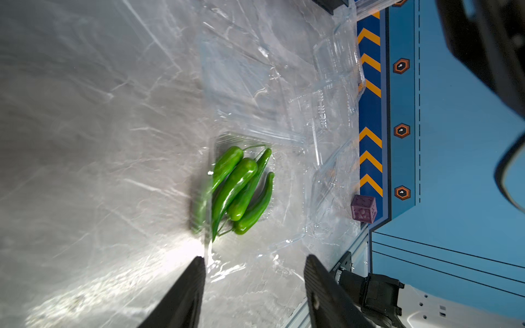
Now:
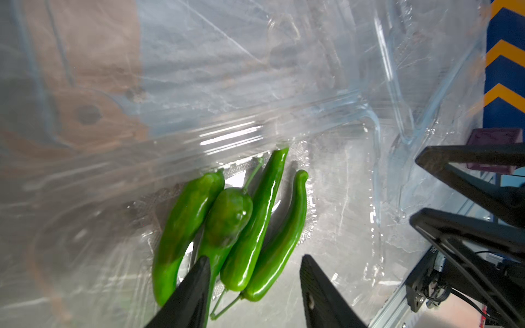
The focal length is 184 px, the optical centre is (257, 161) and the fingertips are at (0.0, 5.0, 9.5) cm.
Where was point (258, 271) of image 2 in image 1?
[246, 214]
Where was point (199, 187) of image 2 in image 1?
[235, 153]
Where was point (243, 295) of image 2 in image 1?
[235, 226]
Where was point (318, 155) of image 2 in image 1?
[278, 170]
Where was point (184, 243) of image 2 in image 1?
[221, 177]
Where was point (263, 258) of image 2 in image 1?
[248, 212]
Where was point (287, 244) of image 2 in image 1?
[259, 210]
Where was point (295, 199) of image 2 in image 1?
[267, 186]
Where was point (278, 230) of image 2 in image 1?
[255, 201]
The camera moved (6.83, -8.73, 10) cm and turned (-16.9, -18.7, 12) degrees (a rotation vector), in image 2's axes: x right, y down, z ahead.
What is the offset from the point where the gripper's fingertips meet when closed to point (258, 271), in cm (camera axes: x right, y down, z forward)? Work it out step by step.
Same point in image 1: (246, 214)
Lens distortion: small
With the camera's turn undone = (246, 214) rotated by (16.9, 18.7, -12) degrees = (312, 154)
Disparity in y = 154 - 271 = -117 px
Pixels from centre = 154 - 161 = -7 px
Depth = (focal length × move down - pixels from centre × move ahead) / disparity = (184 × (-8.73) - (-7) × 10) / (-117) = (-1606.32 - (-70)) / (-117) = -1536.32 / (-117) = 13.1 cm
Right of the camera ≈ 0.1 cm
Down from the camera ≈ 7.3 cm
From the fingertips = (right, down, depth) - fingertips = (0.1, 7.3, 13.1) - (0.0, 5.0, 9.5) = (0.1, 2.3, 3.6) cm
If I closed now, would that point be between the fingertips? no
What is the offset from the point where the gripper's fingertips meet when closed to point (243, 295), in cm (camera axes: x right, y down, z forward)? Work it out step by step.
Same point in image 1: (235, 226)
Lens distortion: small
With the camera's turn undone = (235, 226) rotated by (16.9, 18.7, -12) degrees = (303, 167)
Disparity in y = 167 - 295 = -128 px
Pixels from centre = 167 - 161 = 6 px
Depth = (focal length × move down - pixels from centre × move ahead) / disparity = (184 × (-8.73) - 6 × 10) / (-128) = (-1606.32 - 60) / (-128) = -1666.32 / (-128) = 13.0 cm
Right of the camera ≈ -1.0 cm
Down from the camera ≈ 8.9 cm
From the fingertips = (right, down, depth) - fingertips = (-1.0, 8.9, 13.0) - (0.0, 5.0, 9.5) = (-1.0, 3.9, 3.5) cm
If I closed now, would that point be between the fingertips? no
